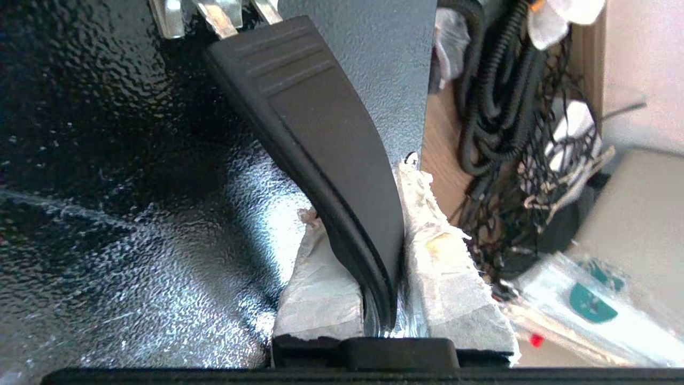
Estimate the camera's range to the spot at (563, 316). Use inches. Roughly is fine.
27 inches

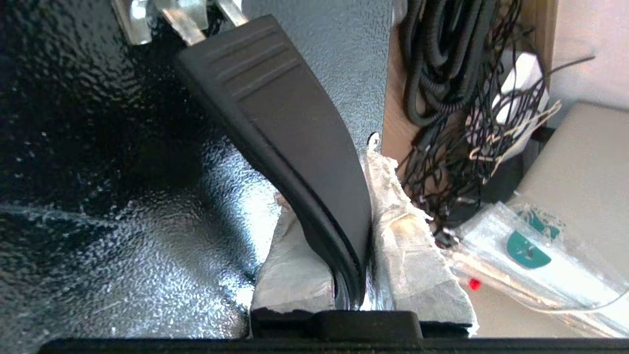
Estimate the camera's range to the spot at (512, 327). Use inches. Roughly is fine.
30 inches

